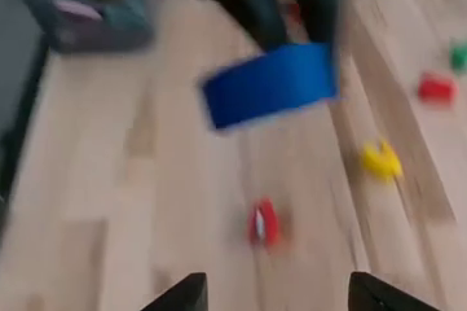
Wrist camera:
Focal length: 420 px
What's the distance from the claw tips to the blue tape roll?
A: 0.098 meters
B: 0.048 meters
A
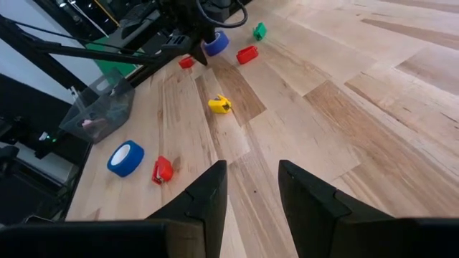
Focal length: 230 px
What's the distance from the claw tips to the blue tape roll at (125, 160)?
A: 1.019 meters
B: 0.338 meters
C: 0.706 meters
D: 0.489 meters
B
